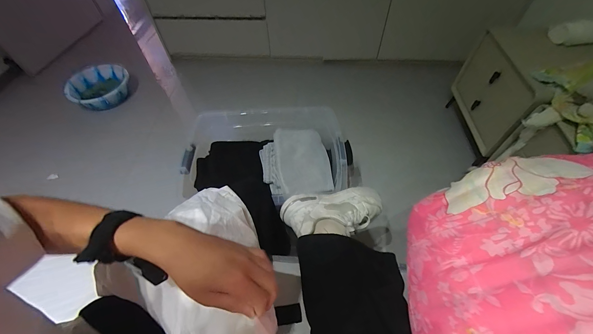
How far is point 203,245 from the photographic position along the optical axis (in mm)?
294

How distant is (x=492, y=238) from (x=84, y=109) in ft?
6.24

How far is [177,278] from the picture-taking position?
281 mm

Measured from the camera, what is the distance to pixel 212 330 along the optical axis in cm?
32.8

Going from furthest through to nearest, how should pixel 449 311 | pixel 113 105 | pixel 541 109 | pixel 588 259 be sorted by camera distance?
pixel 113 105 > pixel 541 109 > pixel 449 311 > pixel 588 259

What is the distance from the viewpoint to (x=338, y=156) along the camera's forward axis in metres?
0.96

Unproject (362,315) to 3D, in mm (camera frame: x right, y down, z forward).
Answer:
(117, 265, 462)

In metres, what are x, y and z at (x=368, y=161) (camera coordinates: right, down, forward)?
(0.363, -0.030, 1.301)

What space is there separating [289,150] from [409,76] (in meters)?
1.14

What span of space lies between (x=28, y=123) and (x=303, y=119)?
1.55 metres

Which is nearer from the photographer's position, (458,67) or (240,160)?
(240,160)

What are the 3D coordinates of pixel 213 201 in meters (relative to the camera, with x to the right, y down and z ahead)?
(-0.163, 0.068, 0.511)

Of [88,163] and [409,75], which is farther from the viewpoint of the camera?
[409,75]

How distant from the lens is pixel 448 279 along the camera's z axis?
349mm

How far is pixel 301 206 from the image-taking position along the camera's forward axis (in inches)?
24.02

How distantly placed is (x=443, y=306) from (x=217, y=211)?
38.4cm

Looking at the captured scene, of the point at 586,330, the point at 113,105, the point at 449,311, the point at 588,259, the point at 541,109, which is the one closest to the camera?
the point at 586,330

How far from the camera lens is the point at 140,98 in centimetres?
140.2

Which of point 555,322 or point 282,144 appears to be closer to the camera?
point 555,322

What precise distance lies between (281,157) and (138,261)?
0.71 metres

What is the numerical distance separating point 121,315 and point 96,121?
4.570 feet

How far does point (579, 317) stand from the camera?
0.819 feet

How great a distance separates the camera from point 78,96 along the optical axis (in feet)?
4.64
